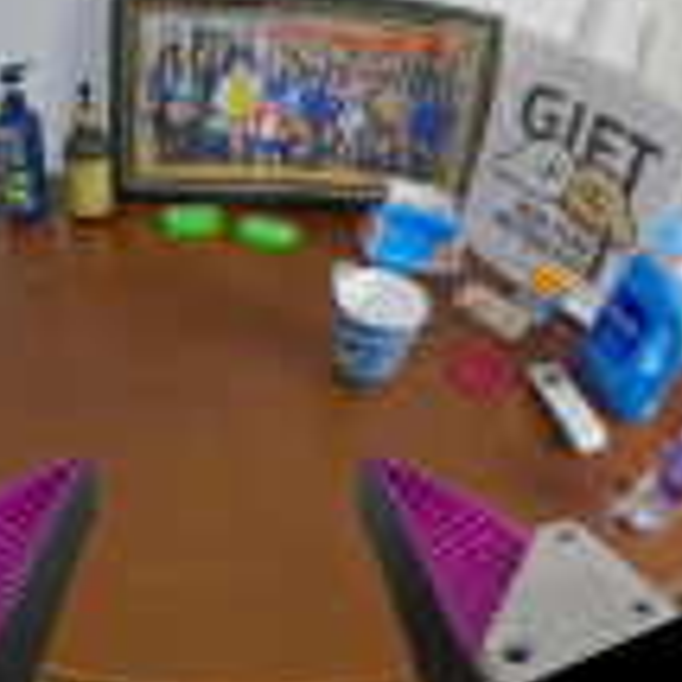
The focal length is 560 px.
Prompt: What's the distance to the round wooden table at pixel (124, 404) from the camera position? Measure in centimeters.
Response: around 52.5 cm

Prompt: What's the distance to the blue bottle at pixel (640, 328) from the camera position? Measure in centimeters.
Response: around 59.2 cm

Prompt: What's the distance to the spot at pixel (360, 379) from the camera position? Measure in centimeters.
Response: around 58.7 cm

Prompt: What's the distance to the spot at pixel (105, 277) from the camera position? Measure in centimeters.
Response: around 66.1 cm

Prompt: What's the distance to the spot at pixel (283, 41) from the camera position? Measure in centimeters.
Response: around 72.5 cm

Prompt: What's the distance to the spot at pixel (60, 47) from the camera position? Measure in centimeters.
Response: around 68.8 cm

